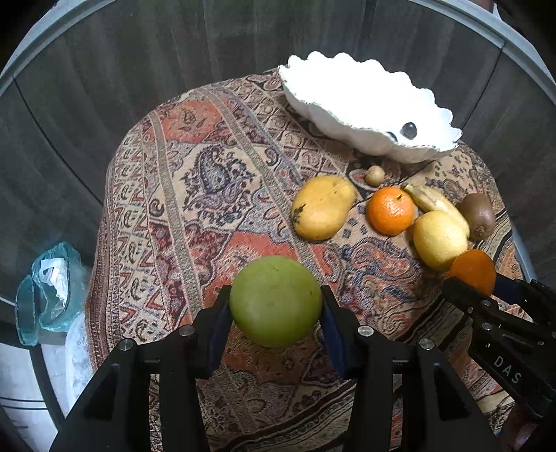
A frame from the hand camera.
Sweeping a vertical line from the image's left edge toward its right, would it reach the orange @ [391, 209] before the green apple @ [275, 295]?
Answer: no
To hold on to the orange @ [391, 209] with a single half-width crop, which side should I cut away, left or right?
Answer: left
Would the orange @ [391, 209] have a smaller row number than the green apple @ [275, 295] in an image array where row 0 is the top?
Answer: yes
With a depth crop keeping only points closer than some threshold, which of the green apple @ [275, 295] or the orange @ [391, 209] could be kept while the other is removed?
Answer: the green apple
